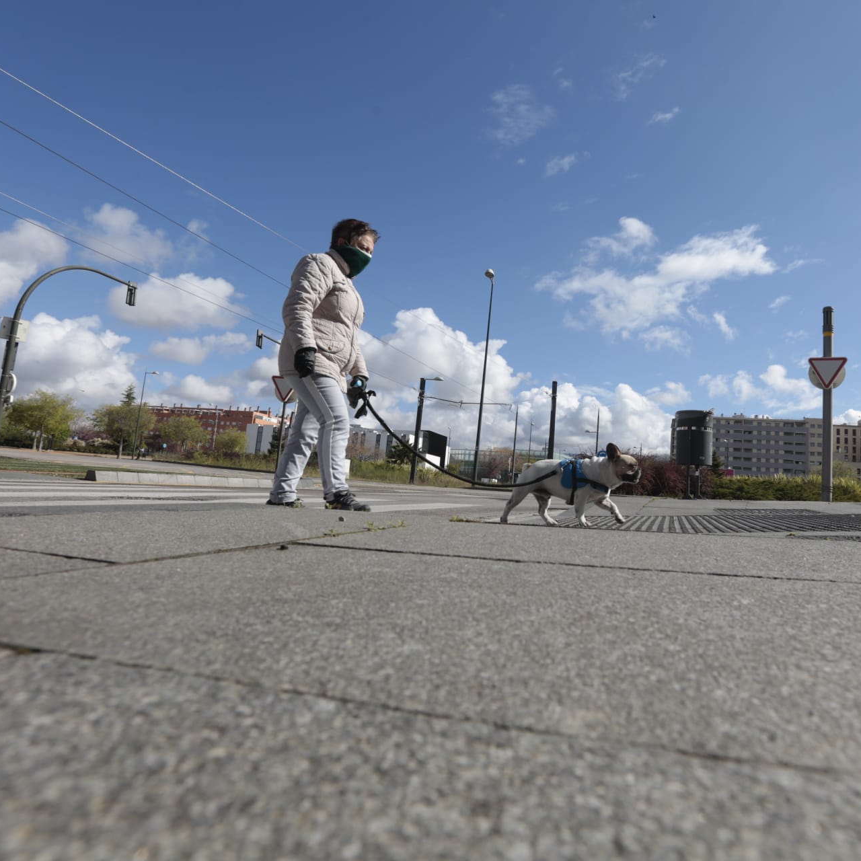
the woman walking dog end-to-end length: 1.62 metres.
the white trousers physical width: 0.34 metres.
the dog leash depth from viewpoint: 3.88 metres.
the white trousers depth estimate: 3.89 metres.
